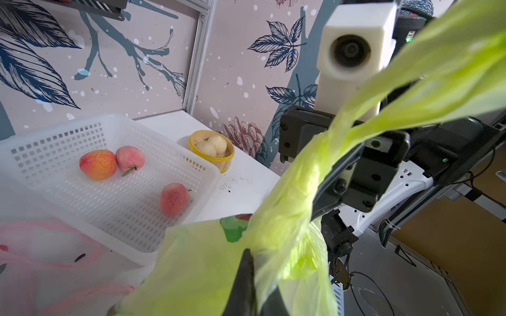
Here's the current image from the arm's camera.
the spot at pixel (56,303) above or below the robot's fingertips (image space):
below
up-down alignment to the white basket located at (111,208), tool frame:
down: 18.9 centimetres
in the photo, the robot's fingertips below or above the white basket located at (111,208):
below
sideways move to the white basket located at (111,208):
left: 30.9 centimetres
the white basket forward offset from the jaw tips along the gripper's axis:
23.6 centimetres
